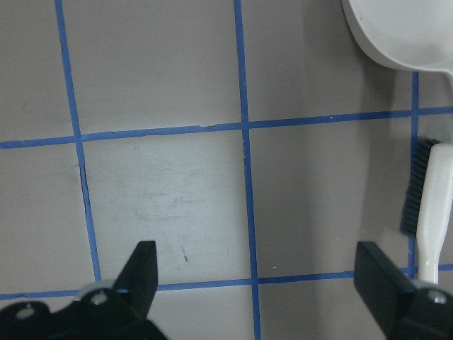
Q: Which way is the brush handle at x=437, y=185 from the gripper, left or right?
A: Right.
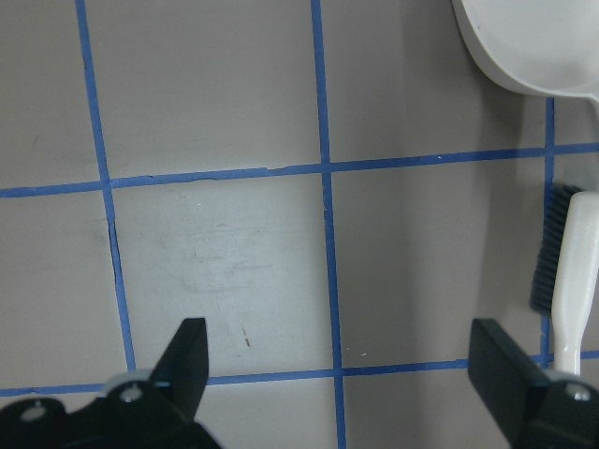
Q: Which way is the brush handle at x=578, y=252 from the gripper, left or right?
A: Right.
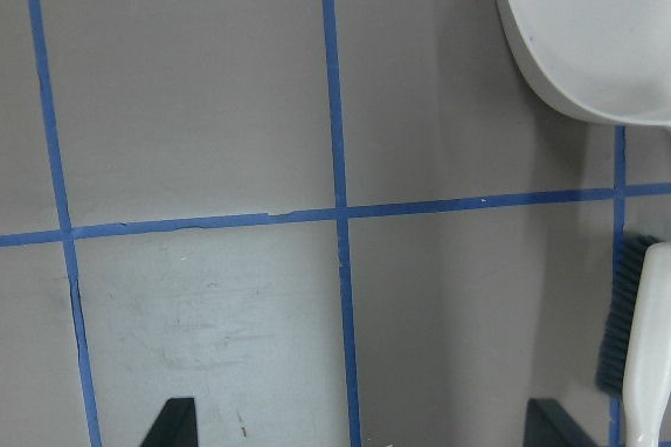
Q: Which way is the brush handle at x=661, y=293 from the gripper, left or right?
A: Right.
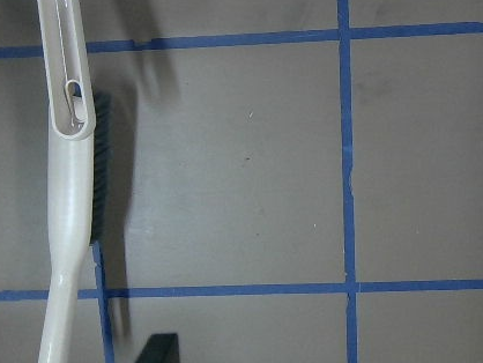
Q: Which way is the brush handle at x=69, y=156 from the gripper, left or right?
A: Left.
